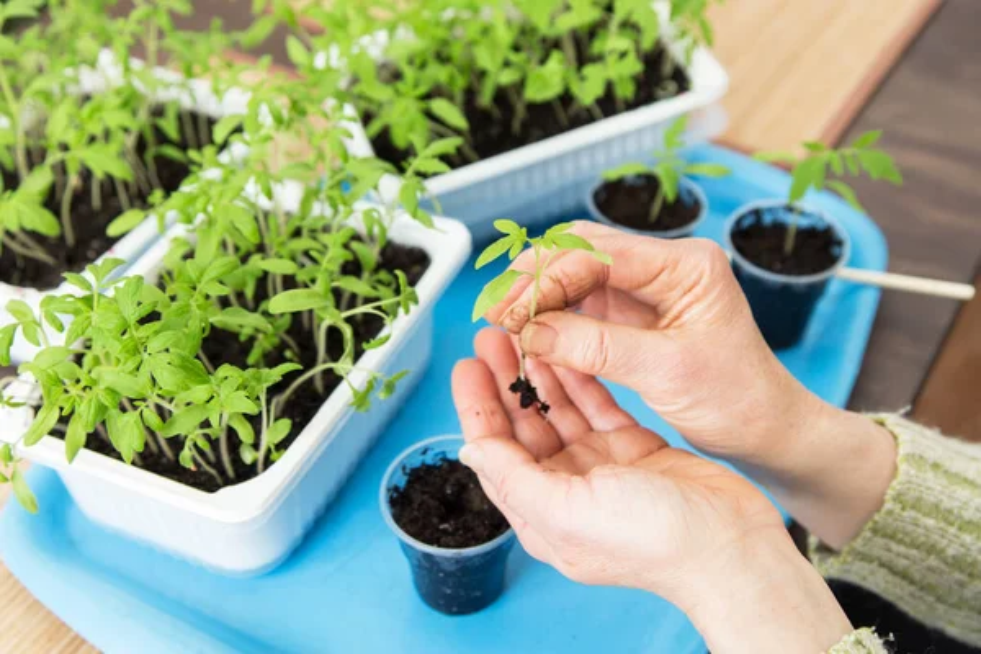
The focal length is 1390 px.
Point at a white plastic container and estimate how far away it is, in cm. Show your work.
Position in the image: (574, 157)
Endpoints: (385, 197), (728, 85)
Apparent size = sqrt((728 - 385)^2 + (197 - 85)^2) = 361 px
Actual size: about 21.1 cm
Distance = focal length * actual size / apparent size = 1390 * 21.1 / 361 = 81.2 cm
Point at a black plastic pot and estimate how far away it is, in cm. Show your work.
Position in the image: (447, 564)
Endpoints: (406, 450), (474, 612)
Apparent size = sqrt((474 - 406)^2 + (612 - 450)^2) = 176 px
Actual size: about 8.2 cm
Distance = focal length * actual size / apparent size = 1390 * 8.2 / 176 = 64.8 cm
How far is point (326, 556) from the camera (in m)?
0.696
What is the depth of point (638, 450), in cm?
64.9
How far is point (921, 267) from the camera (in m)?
0.835
